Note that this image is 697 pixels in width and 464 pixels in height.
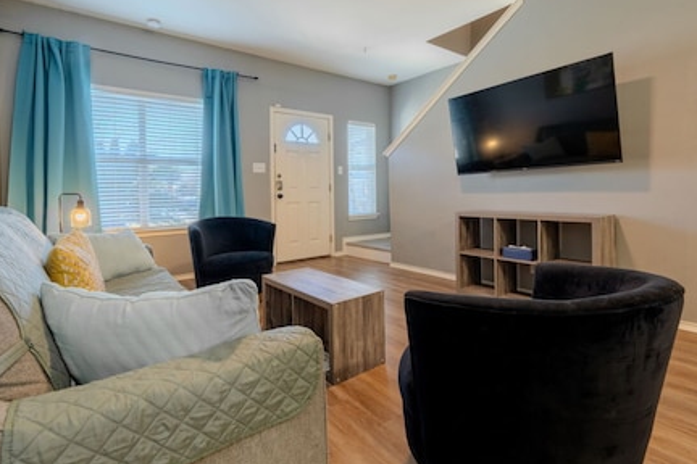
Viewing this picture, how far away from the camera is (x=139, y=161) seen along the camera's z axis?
367 centimetres

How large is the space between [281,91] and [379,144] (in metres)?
1.95

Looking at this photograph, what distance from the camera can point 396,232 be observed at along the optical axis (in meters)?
4.46

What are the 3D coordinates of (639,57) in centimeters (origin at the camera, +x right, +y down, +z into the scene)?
(202, -125, 264)

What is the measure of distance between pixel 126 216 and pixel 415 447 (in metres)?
3.57

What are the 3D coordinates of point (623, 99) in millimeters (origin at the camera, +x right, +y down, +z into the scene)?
(1965, -983, 2746)

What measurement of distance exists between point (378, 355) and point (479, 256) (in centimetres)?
171

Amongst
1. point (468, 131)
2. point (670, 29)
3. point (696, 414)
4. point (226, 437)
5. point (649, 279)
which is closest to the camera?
point (226, 437)

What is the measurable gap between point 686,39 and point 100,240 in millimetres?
3984

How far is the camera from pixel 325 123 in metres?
5.09

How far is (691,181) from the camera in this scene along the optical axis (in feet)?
8.32

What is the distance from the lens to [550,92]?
2845mm

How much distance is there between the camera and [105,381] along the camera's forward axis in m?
0.70

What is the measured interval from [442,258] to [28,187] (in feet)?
13.0

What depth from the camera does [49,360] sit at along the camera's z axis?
0.80m

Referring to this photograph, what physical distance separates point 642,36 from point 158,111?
4229 mm

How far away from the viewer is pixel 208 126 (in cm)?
394

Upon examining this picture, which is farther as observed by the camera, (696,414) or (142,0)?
(142,0)

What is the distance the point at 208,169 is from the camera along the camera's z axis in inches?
158

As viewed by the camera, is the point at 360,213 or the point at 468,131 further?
the point at 360,213

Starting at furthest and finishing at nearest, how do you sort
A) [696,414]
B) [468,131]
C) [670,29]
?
[468,131]
[670,29]
[696,414]

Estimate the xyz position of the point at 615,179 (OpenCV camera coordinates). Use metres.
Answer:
(1.94, -0.41, 2.86)

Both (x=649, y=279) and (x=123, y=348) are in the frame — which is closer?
(x=123, y=348)
